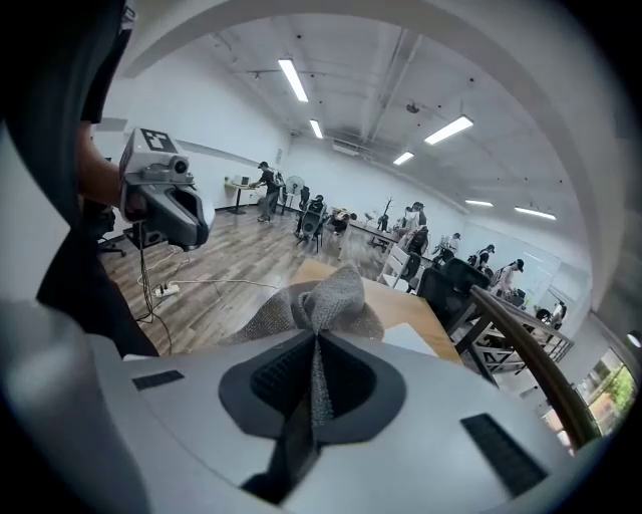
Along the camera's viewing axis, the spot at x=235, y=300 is 53.6 inches out.
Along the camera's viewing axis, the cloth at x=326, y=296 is 4.8 inches out.
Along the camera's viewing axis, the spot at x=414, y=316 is 26.3 inches out.
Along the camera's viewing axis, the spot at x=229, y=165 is 122.9 inches out.
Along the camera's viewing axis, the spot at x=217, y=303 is 49.1 inches out.
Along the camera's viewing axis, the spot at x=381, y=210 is 202.3 inches out.
